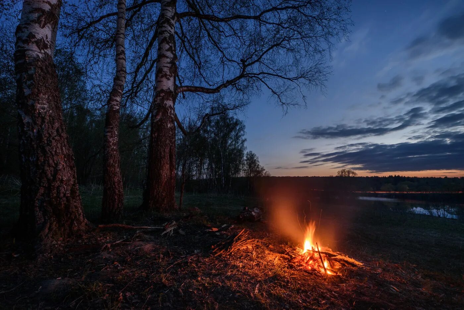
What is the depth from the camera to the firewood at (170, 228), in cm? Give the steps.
Opposite edges: (173, 220), (162, 235)
Real span parallel to the image plane ~ 36.1 cm
Apparent span = sqrt((173 - 162)**2 + (235 - 220)**2) = 19 px
Focal length ~ 210 px
Distance from the camera = focal length * real span / apparent span = 210 * 36.1 / 19 = 399.0 cm
